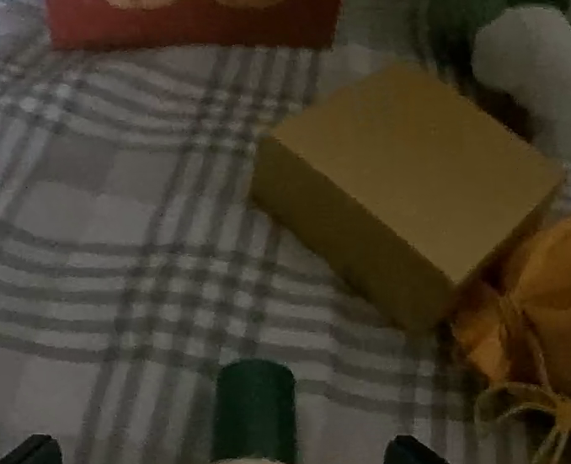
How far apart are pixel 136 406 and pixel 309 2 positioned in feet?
0.666

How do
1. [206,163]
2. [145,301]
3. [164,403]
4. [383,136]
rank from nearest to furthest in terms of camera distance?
[164,403] → [145,301] → [383,136] → [206,163]

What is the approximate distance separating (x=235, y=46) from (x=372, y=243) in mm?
140

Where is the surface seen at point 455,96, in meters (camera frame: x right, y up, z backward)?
(0.069, 0.055, -0.243)

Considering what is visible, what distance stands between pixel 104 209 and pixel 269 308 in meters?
0.073

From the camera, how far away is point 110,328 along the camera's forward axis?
0.191 metres

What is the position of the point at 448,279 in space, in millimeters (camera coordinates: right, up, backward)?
(49, -13, -184)

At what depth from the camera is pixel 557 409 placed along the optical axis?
0.161 metres

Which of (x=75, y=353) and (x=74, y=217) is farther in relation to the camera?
(x=74, y=217)

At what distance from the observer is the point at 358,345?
0.199m

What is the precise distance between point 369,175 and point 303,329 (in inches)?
2.18

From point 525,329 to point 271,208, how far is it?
100 millimetres

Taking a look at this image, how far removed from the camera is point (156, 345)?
0.618 feet

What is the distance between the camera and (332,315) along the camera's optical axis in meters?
0.205

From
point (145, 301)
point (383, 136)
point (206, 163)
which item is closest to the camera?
point (145, 301)

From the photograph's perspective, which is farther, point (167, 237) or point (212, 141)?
point (212, 141)

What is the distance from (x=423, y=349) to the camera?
0.202m

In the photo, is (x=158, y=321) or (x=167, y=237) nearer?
(x=158, y=321)

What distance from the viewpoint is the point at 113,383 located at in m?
0.179

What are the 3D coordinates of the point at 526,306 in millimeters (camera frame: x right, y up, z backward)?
(73, -21, -179)

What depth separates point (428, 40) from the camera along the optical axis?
12.94 inches

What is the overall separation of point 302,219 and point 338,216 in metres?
0.018

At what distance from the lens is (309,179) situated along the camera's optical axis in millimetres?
209
